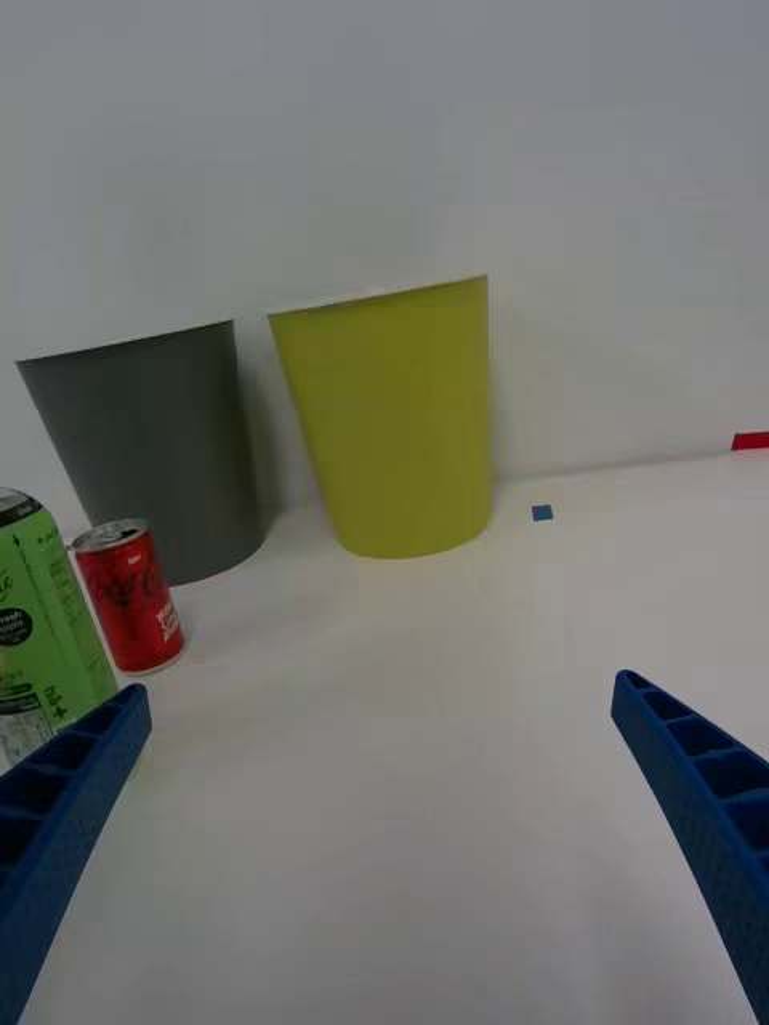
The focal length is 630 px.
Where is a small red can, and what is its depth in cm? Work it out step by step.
Location: (120, 570)
Edges: (106, 524), (155, 669)
Apparent size = sqrt((155 - 106)^2 + (669 - 524)^2) = 153 px
True size: about 11.3 cm
Depth = focal length * true size / apparent size = 630 * 11.3 / 153 = 46.5 cm
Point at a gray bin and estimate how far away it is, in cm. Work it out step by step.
Location: (169, 433)
Edges: (125, 343), (171, 583)
Apparent size = sqrt((171 - 125)^2 + (583 - 343)^2) = 244 px
True size: about 22.6 cm
Depth = focal length * true size / apparent size = 630 * 22.6 / 244 = 58.4 cm
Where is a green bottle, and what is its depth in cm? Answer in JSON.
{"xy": [52, 660], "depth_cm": 31.3}
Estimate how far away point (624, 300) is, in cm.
63.4
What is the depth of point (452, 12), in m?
0.546
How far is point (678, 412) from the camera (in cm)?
67.8
